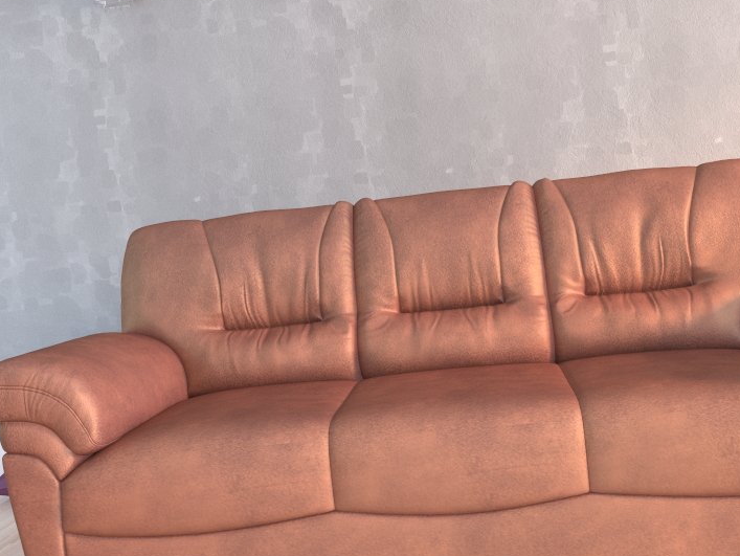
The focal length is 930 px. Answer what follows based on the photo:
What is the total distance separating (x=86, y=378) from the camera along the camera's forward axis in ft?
7.16

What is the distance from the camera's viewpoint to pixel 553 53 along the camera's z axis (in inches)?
144

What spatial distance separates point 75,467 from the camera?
2178 mm

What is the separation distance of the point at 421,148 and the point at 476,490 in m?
1.98

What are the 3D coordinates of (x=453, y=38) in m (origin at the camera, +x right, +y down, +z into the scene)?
(0.34, -0.96, 3.70)

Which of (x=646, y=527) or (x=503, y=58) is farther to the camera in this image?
(x=503, y=58)

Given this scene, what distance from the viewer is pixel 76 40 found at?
12.7 feet

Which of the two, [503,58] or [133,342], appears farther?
[503,58]

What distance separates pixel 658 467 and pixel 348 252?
1165 mm

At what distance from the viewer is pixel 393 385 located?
2417 millimetres

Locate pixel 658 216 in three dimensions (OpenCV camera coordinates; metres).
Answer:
(0.83, -0.18, 2.66)

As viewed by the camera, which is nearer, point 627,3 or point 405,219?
point 405,219

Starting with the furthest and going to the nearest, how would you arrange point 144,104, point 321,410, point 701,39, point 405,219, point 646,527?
point 144,104 > point 701,39 > point 405,219 > point 321,410 > point 646,527

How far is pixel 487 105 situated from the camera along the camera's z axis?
146 inches

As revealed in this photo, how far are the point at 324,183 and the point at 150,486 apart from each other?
1.92m

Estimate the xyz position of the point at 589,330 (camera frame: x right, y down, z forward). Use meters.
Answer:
(0.61, 0.14, 2.57)

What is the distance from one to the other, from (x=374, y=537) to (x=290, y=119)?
2137 mm

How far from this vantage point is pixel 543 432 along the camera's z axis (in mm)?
2009

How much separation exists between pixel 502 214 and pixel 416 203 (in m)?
0.27

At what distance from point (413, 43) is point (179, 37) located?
0.97 metres

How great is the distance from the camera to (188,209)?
152 inches

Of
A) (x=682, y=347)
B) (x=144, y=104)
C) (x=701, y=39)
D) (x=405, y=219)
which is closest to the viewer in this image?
(x=682, y=347)

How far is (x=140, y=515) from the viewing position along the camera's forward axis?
2108 millimetres
